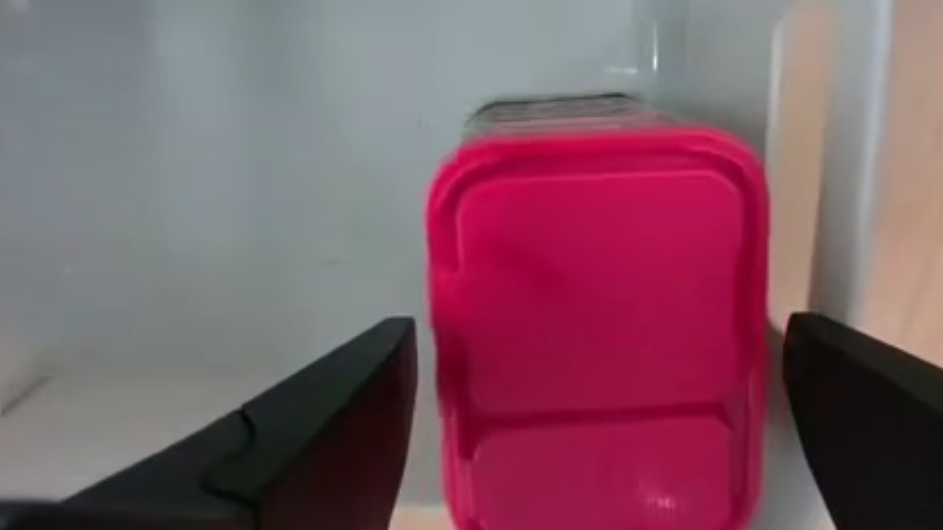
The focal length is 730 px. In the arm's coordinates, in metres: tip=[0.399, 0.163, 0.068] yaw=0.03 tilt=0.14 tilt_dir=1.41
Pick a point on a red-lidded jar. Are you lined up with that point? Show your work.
Red-lidded jar: at (596, 334)
Spot straight below the gripper: (604, 344)
Error right in the picture ≈ -0.003 m
Error up in the picture ≈ 0.004 m
Picture right, in the arm's axes = (cos(yaw), sin(yaw)) = (cos(0.03), sin(0.03)) = (1.000, 0.030)
Picture up, in the arm's axes = (-sin(yaw), cos(yaw)) = (-0.030, 1.000)
Move = error right × picture right + error up × picture up = -0.003 × (1.000, 0.030) + 0.004 × (-0.030, 1.000) = (-0.003, 0.004) m
New position = tip + move = (0.399, 0.163) + (-0.003, 0.004) = (0.396, 0.167) m
Distance to move = √((-0.003)² + 0.004²) = 0.005 m
Lined up (within 0.02 m)? 0.005 < 0.02, so yes
